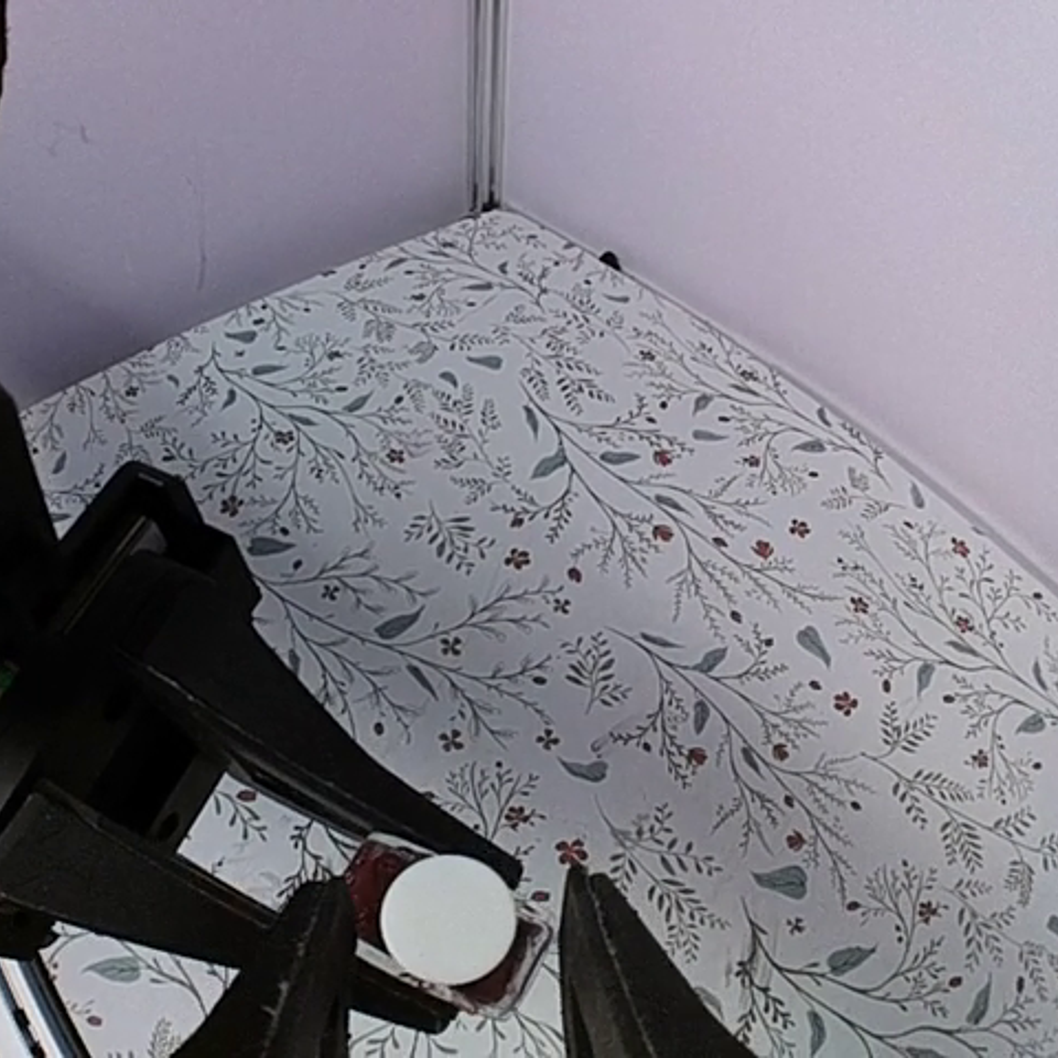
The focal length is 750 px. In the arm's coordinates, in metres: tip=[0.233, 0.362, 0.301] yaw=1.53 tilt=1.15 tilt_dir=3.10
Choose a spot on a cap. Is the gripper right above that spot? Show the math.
Cap: at (450, 918)
Where the gripper would land: (451, 908)
Error right in the picture ~ 0.000 m
Error up in the picture ~ -0.006 m
Picture right, in the arm's axes = (cos(yaw), sin(yaw)) = (cos(1.53), sin(1.53)) = (0.041, 0.999)
Picture up, in the arm's axes = (-sin(yaw), cos(yaw)) = (-0.999, 0.041)
Move = error right * picture right + error up * picture up = 0.000 * (0.041, 0.999) + (-0.006) * (-0.999, 0.041) = (0.006, 0.000) m
Goal = tip + move = (0.233, 0.362) + (0.006, 0.000) = (0.239, 0.362) m
Distance to move = sqrt(0.006**2 + 0.000**2) = 0.006 m
Lined up (within 0.02 m)? 0.006 < 0.02, so yes
